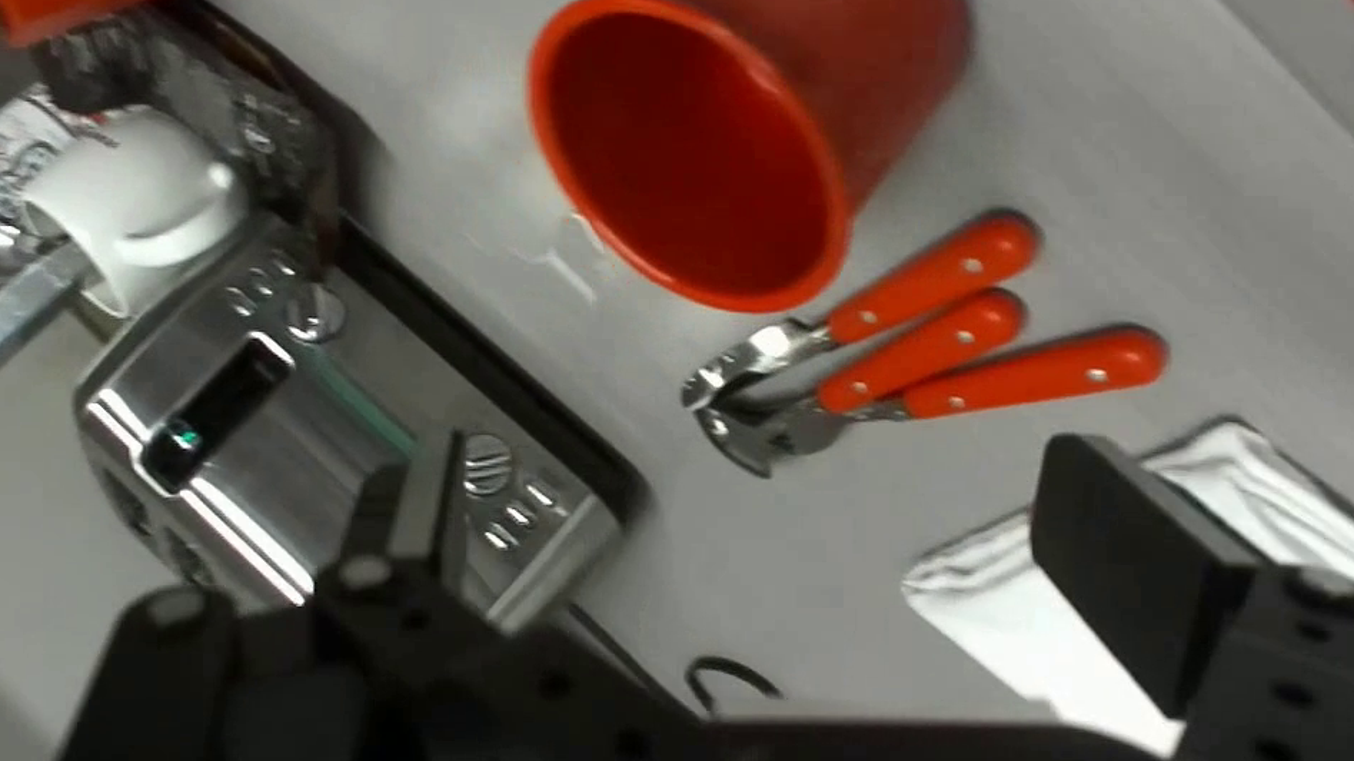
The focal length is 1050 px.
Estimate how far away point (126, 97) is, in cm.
61.0
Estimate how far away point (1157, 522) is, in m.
0.131
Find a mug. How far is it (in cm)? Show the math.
Location: (136, 192)
Endpoints: (83, 248), (201, 142)
Apparent span = √((201 - 83)² + (248 - 142)²) = 159 px
Real span ≈ 8.7 cm
Distance = focal length · real span / apparent span = 1050 · 8.7 / 159 = 57.5 cm
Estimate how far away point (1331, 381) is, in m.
0.274
